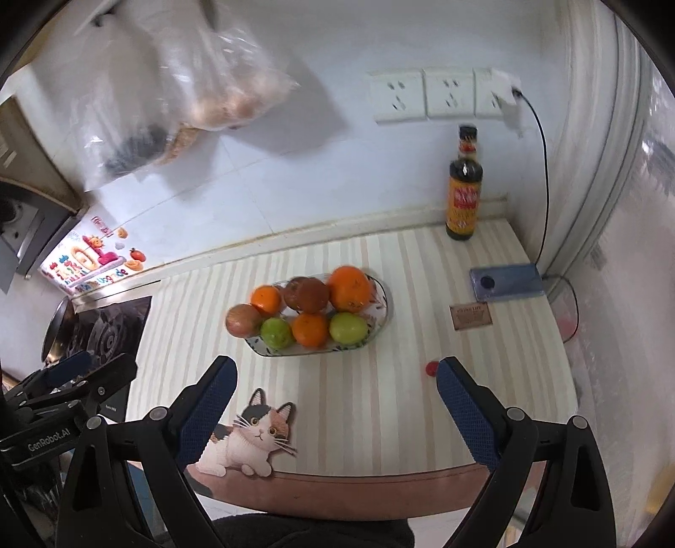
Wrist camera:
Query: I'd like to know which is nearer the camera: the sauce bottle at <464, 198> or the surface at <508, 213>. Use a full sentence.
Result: Measured from the camera, the closer of the sauce bottle at <464, 198> and the surface at <508, 213> is the sauce bottle at <464, 198>.
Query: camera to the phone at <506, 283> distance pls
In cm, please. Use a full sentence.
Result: The camera sees the phone at <506, 283> at a depth of 42.2 cm.
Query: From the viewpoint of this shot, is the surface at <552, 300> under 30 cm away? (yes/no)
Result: No.
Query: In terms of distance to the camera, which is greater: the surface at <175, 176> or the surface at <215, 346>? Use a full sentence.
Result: Depth comparison of the surface at <175, 176> and the surface at <215, 346>: the farther is the surface at <215, 346>.
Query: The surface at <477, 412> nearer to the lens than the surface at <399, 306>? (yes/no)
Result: Yes.
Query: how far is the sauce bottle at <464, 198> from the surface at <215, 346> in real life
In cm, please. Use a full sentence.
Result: The real-world distance between the surface at <215, 346> and the sauce bottle at <464, 198> is approximately 57.7 cm.
